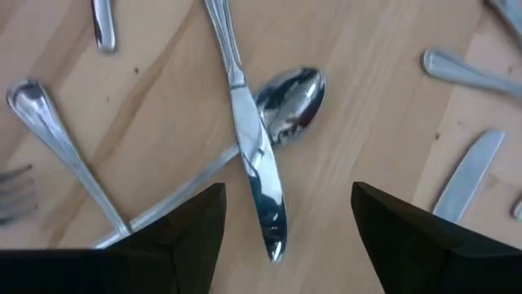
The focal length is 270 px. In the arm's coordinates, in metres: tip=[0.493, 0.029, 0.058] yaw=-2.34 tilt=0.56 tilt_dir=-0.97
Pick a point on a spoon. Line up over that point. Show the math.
Spoon: at (285, 93)
Spot straight below the gripper: (272, 196)
Gap right in the image ≈ 0.006 m
Gap up in the image ≈ 0.059 m
Image right, in the arm's axes = (cos(yaw), sin(yaw)) = (cos(-2.34), sin(-2.34)) = (-0.696, -0.718)
Image up, in the arm's axes = (-sin(yaw), cos(yaw)) = (0.718, -0.696)
Move = gap right * image right + gap up * image up = 0.006 * (-0.696, -0.718) + 0.059 * (0.718, -0.696) = (0.038, -0.045) m
Goal = tip + move = (0.493, 0.029) + (0.038, -0.045) = (0.531, -0.016) m
Distance to move = sqrt(0.038^2 + (-0.045)^2) = 0.059 m
Already lined up (within 0.02 m)? 0.059 >= 0.02, so no
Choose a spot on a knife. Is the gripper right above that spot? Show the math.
Knife: at (254, 167)
Spot straight below the gripper: (272, 196)
Gap right in the image ≈ -0.010 m
Gap up in the image ≈ 0.016 m
Image right, in the arm's axes = (cos(yaw), sin(yaw)) = (cos(-2.34), sin(-2.34)) = (-0.696, -0.718)
Image up, in the arm's axes = (-sin(yaw), cos(yaw)) = (0.718, -0.696)
Move = gap right * image right + gap up * image up = -0.010 * (-0.696, -0.718) + 0.016 * (0.718, -0.696) = (0.018, -0.004) m
Goal = tip + move = (0.493, 0.029) + (0.018, -0.004) = (0.511, 0.025) m
Distance to move = sqrt(0.018^2 + (-0.004)^2) = 0.018 m
Lined up (within 0.02 m)? 0.018 < 0.02, so yes
